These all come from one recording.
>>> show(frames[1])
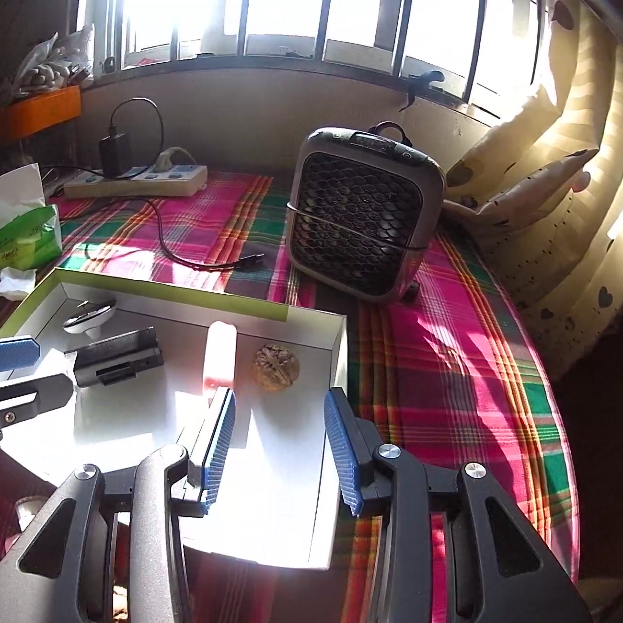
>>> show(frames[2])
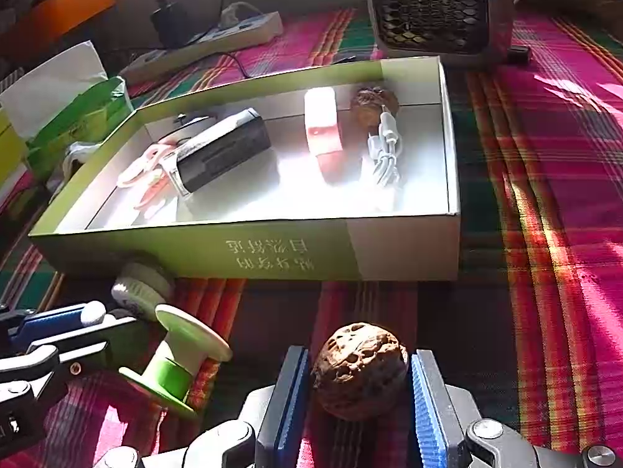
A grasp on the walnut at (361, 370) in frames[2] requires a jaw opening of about 2.8cm.
